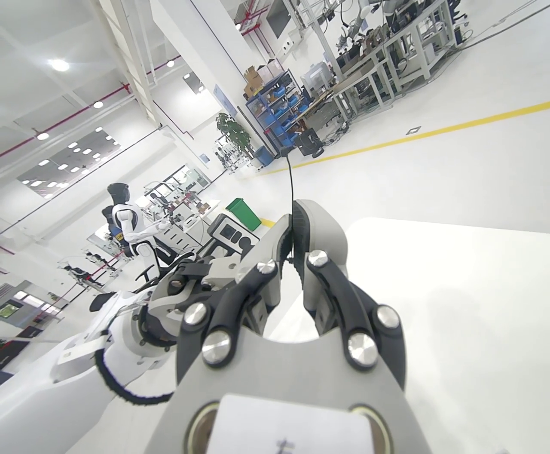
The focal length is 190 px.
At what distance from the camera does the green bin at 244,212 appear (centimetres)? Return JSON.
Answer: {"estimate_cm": 256.7}
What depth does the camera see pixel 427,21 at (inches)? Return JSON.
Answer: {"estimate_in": 111.4}
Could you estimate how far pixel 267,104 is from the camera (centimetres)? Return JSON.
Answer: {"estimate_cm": 440.8}
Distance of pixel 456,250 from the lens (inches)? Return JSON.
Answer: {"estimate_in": 13.0}
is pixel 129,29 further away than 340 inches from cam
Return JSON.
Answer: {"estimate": false}
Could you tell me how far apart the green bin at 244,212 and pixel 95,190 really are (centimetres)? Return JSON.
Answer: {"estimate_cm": 600.2}
